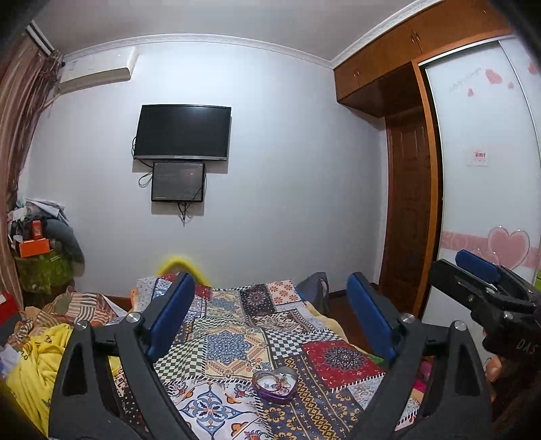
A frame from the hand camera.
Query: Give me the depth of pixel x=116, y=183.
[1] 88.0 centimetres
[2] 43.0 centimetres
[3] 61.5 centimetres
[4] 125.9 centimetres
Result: [4] 125.9 centimetres
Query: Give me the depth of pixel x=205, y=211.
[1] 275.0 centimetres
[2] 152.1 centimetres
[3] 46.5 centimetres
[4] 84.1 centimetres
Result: [2] 152.1 centimetres
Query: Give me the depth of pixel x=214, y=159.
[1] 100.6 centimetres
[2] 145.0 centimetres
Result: [2] 145.0 centimetres
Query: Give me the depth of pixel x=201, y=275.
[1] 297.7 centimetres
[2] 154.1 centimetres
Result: [2] 154.1 centimetres
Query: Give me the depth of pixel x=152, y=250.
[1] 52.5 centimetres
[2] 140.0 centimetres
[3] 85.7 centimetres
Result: [2] 140.0 centimetres
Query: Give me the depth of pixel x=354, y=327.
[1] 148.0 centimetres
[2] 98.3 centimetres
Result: [1] 148.0 centimetres
